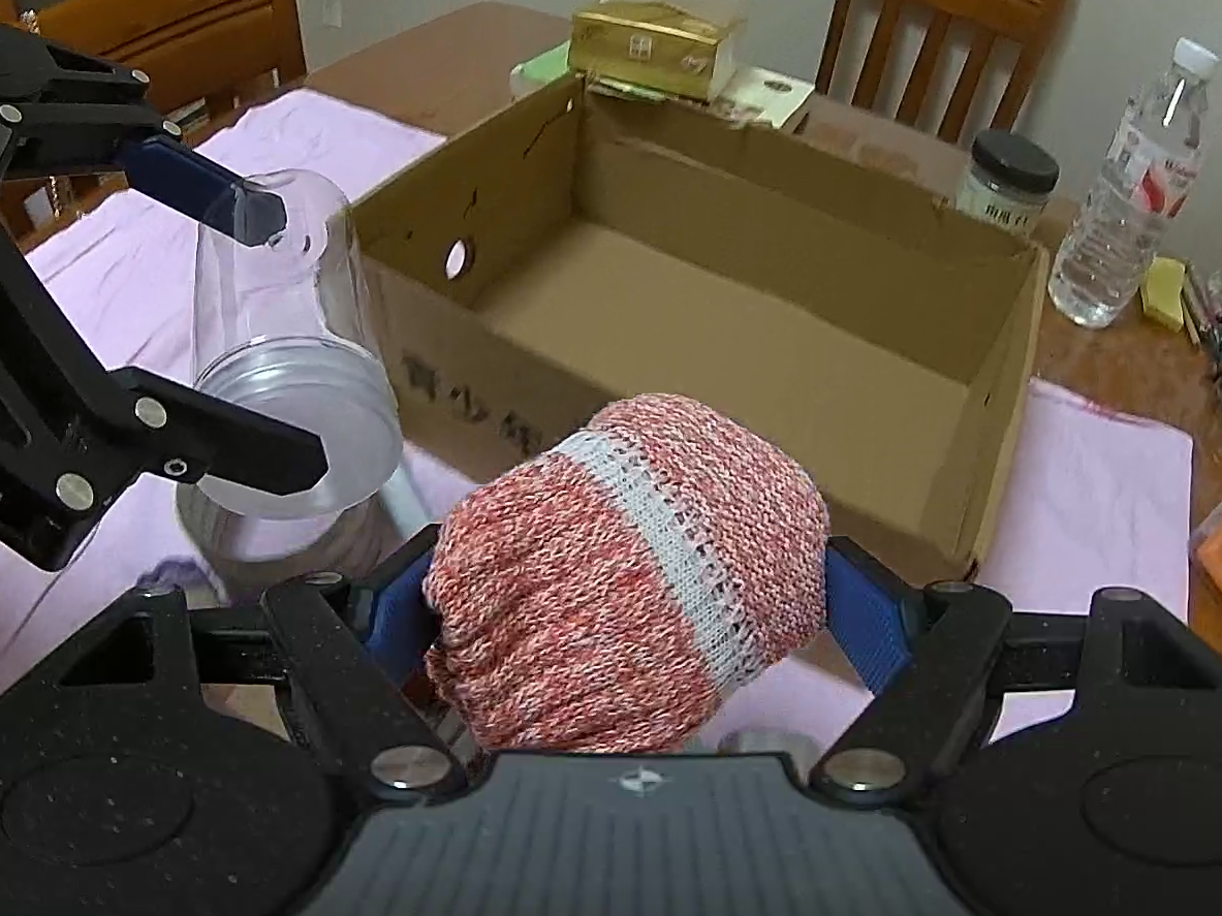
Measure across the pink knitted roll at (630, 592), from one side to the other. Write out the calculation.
Physical span ~ 5.4 cm
Edges: (527, 463), (719, 703)
Apparent span = sqrt((719 - 527)**2 + (703 - 463)**2) = 307 px
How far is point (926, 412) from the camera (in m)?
0.416
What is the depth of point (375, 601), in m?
0.107
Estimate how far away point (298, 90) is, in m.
0.630
